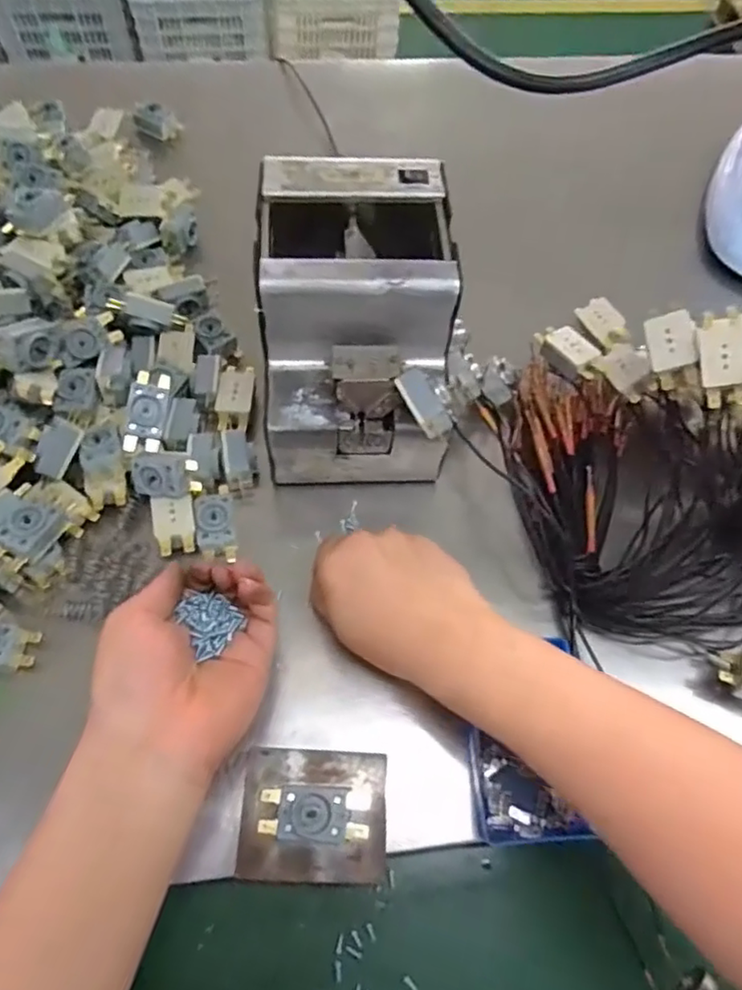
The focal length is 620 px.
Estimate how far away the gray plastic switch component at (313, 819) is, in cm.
33.2
